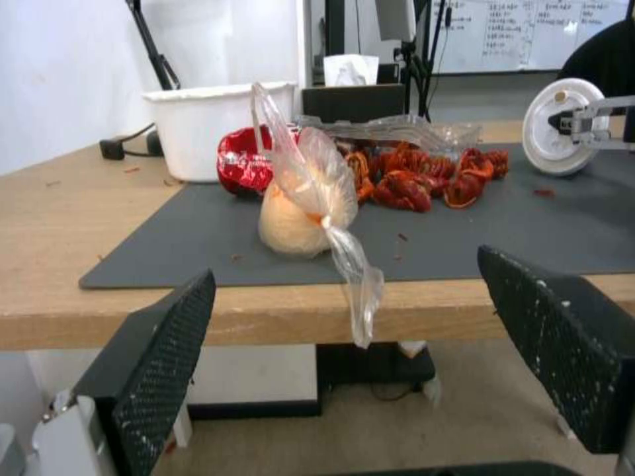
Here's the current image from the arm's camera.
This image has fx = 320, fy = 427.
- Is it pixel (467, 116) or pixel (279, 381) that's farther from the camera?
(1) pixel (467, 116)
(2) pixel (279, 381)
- 1
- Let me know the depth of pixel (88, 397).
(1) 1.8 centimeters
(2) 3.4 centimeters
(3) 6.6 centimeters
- 3
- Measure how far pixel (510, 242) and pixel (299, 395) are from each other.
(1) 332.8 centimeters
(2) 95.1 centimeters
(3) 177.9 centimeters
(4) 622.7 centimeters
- 2
